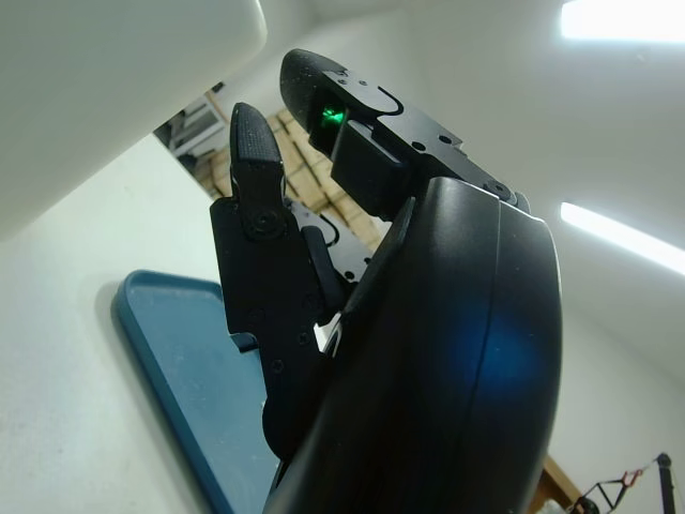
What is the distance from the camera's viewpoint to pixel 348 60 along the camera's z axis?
11.790 feet

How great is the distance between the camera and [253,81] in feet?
12.511

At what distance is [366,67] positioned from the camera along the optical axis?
11.901 feet

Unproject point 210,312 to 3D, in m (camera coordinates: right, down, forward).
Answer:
(-0.121, 0.062, 0.325)

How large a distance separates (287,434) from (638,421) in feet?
13.201

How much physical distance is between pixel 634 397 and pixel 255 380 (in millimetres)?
3921

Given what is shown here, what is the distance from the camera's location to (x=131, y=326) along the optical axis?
209 mm

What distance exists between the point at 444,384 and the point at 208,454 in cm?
21.0

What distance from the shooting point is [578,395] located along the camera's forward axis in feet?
9.634

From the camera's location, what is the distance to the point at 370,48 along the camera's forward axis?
3.560 meters

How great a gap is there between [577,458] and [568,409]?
399 mm

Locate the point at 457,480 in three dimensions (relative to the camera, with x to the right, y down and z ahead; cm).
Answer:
(2.0, 3.7, 5.1)

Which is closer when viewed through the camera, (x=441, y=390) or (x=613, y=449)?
(x=441, y=390)

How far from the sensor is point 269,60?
150.38 inches

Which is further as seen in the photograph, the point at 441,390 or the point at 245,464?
the point at 245,464

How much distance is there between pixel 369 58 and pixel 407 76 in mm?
481

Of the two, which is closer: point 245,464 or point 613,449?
point 245,464

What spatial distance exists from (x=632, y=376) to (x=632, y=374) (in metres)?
0.021

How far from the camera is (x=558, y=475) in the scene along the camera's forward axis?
2574mm

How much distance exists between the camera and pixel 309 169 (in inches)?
145.92

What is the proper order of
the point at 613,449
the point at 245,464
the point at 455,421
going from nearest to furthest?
the point at 455,421, the point at 245,464, the point at 613,449

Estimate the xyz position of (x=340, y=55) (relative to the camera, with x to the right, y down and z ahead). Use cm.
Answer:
(12.1, -218.2, 356.8)

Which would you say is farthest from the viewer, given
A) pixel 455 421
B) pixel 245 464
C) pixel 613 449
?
pixel 613 449
